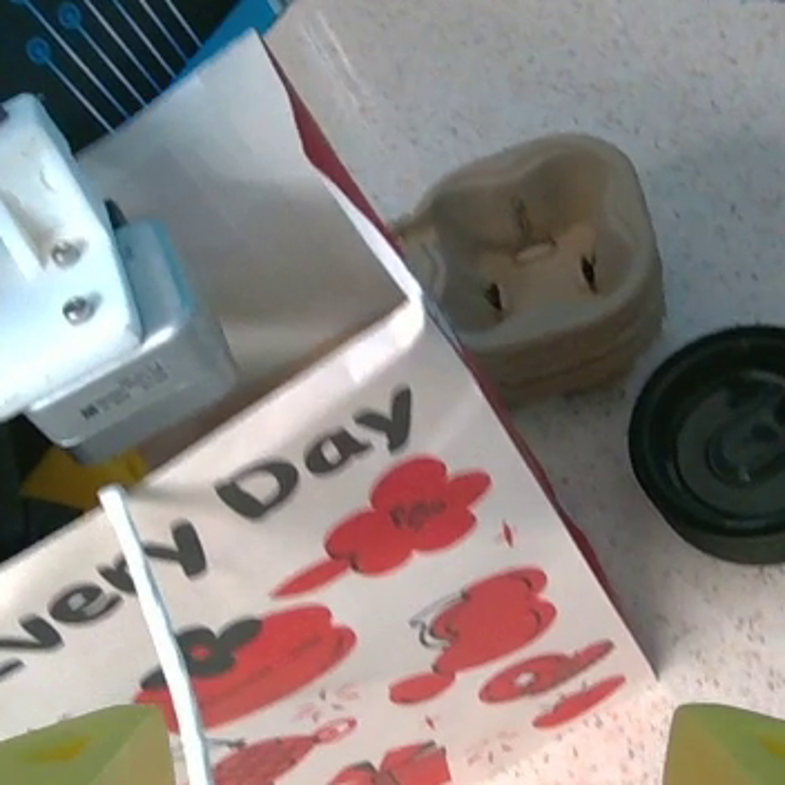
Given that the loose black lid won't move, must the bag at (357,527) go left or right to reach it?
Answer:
Right
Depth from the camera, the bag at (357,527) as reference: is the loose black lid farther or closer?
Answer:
Farther
